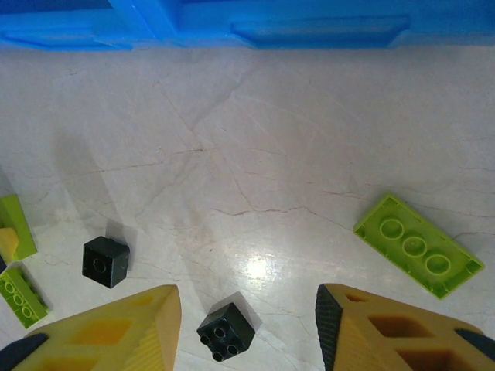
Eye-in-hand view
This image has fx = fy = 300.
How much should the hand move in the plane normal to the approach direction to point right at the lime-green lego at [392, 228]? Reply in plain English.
You'd move 0.087 m right and 0.029 m down.

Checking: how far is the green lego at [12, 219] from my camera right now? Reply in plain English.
The depth is 0.296 m.

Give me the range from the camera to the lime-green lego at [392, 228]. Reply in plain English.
Somewhere near 0.180 m.

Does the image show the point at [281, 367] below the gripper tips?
Yes.

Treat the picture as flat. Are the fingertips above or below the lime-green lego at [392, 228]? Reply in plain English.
The fingertips appear below the lime-green lego at [392, 228] in the picture.

